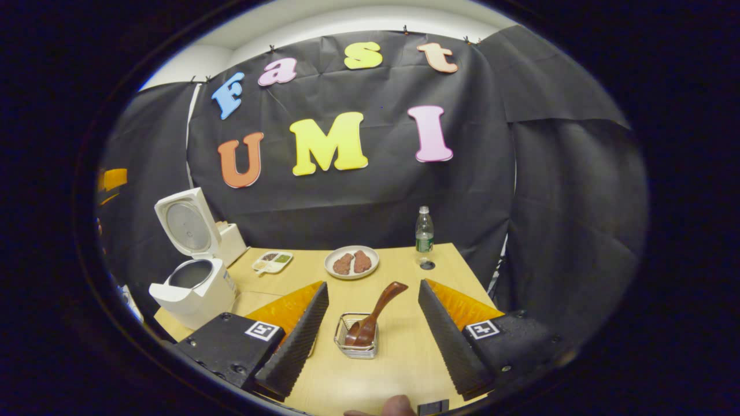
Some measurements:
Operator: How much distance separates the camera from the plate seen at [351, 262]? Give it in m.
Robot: 0.671
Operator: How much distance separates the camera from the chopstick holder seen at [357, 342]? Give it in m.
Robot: 0.259
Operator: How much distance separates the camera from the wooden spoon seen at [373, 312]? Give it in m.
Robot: 0.305
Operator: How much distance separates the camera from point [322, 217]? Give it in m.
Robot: 0.854
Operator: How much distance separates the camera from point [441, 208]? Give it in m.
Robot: 0.828
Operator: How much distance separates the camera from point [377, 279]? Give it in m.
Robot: 0.563
